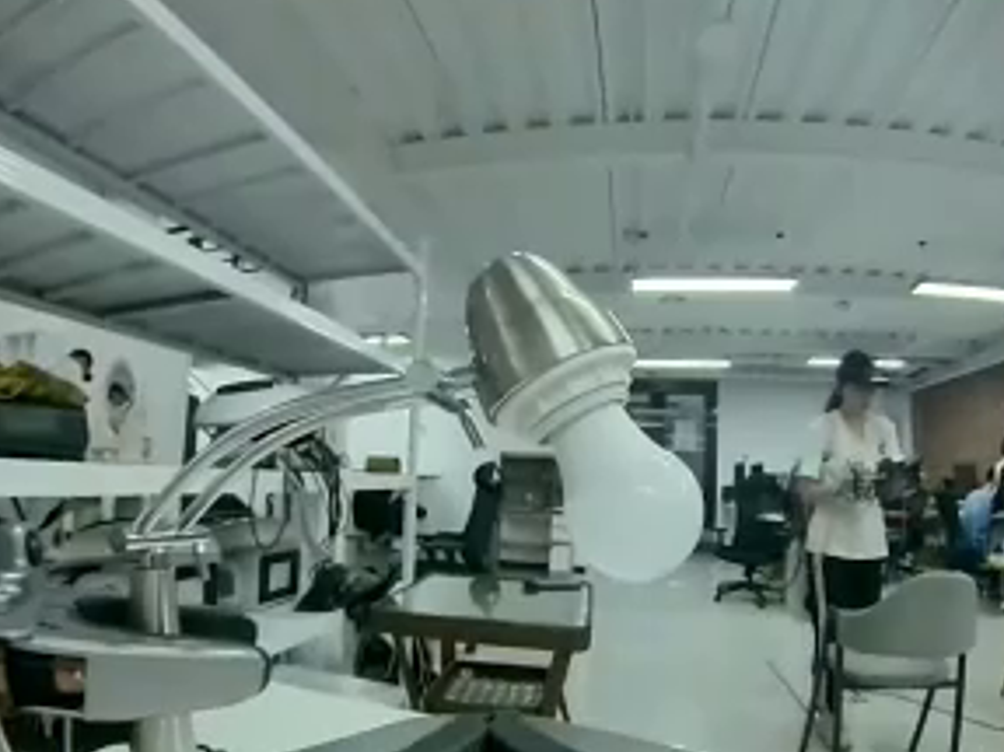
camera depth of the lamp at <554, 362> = 0.167m.
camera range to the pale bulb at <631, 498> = 0.172m.
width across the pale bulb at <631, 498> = 0.043m.
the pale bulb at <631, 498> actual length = 0.062m.
